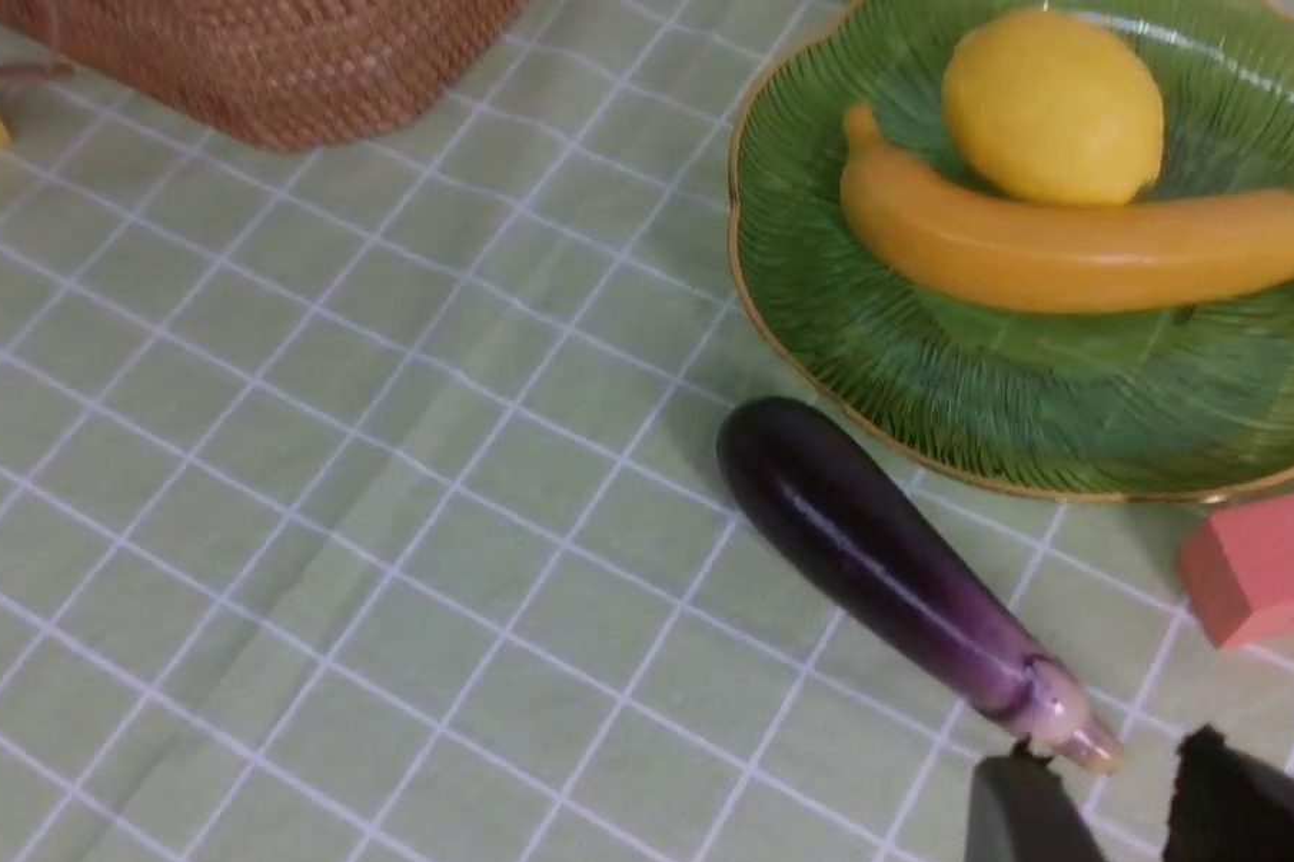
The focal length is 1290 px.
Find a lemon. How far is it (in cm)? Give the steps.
Location: (1054, 109)
Endpoints: (944, 107), (1163, 107)
Size in pixels = 1163 − 944 = 219 px
Real size ≈ 7.2 cm
Distance = focal length × real size ÷ size in pixels = 1290 × 7.2 ÷ 219 = 42.4 cm
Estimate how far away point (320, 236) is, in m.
0.539
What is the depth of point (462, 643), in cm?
45.3
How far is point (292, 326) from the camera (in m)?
0.520
